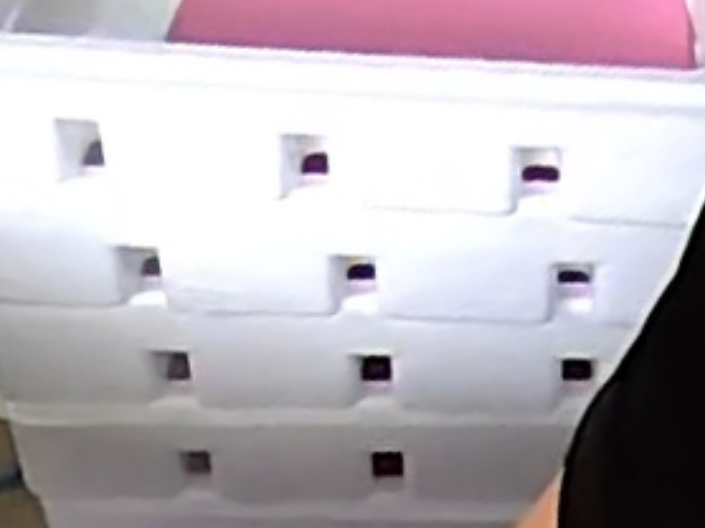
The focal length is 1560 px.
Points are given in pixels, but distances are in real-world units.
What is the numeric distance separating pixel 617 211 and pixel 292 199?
0.13 meters

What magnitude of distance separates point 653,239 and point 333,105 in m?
0.14

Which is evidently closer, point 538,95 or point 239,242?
point 538,95

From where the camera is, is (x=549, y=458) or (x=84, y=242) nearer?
(x=84, y=242)

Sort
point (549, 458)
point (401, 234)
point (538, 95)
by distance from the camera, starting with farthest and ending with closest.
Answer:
point (549, 458) > point (401, 234) > point (538, 95)

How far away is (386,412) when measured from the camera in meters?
0.71

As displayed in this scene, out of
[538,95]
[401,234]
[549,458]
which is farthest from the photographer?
[549,458]

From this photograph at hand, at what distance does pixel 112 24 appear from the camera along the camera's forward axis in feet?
2.56

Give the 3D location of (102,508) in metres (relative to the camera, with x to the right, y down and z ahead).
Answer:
(-0.119, 0.117, 0.754)

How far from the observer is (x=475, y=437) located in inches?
28.11

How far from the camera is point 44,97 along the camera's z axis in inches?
23.78

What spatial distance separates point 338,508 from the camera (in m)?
0.75

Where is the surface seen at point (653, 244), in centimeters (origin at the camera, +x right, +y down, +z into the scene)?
(11.9, -0.8, 61.5)

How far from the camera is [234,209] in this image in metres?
0.63

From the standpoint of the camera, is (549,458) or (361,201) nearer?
(361,201)

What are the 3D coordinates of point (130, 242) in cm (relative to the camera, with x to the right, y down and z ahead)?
(-9.1, -0.9, 64.7)

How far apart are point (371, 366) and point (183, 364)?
3.35 inches

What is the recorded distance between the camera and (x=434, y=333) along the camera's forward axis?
2.192 feet

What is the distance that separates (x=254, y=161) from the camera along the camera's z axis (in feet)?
2.00

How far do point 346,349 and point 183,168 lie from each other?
115 millimetres

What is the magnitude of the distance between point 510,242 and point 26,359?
0.743ft

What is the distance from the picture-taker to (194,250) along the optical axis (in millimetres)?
645

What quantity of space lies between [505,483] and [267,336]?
14.2 centimetres
